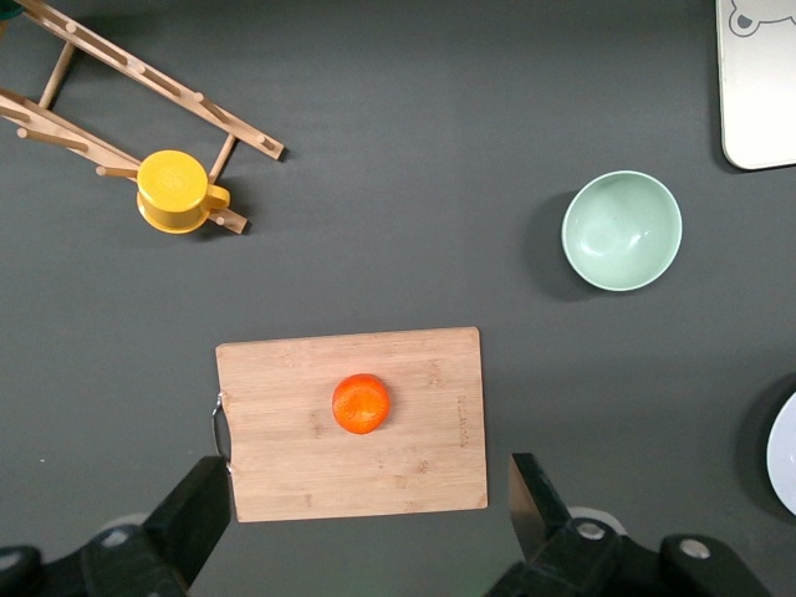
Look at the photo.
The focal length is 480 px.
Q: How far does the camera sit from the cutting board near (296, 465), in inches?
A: around 24.8 in
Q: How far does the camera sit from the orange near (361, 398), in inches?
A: around 22.2 in
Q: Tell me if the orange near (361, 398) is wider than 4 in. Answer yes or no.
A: no
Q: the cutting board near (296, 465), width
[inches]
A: around 12.9 in
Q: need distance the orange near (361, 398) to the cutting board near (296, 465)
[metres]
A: around 0.151 m
